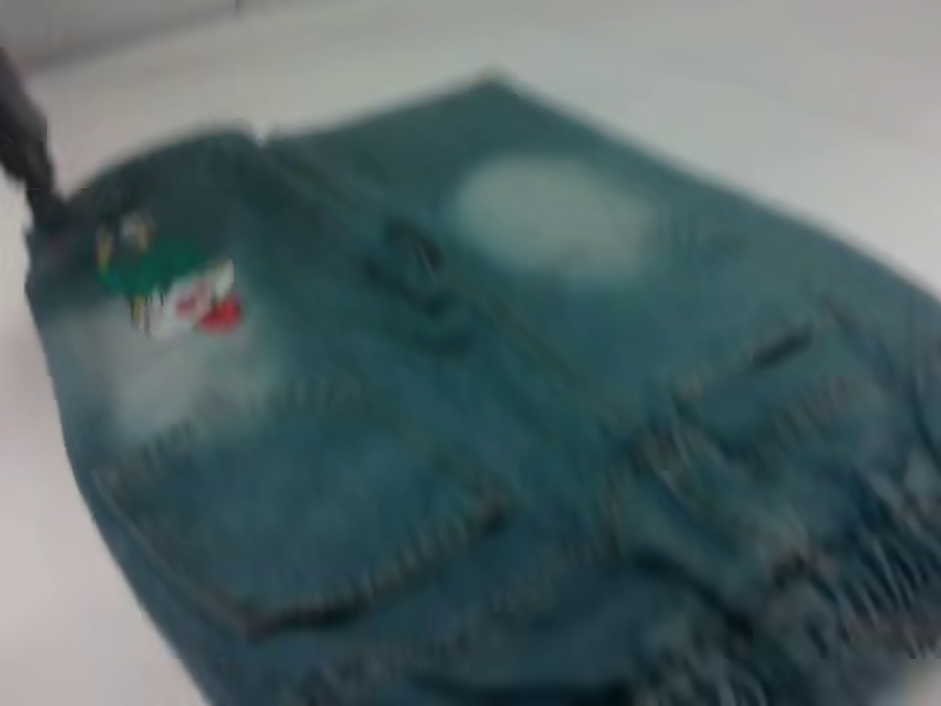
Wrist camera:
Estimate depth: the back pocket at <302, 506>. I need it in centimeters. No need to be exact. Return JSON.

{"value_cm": 36}

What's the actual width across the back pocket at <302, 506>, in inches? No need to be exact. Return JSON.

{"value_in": 4}

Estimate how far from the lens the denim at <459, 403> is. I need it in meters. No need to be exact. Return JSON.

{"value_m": 0.40}

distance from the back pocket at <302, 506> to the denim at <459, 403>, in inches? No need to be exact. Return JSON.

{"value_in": 3}

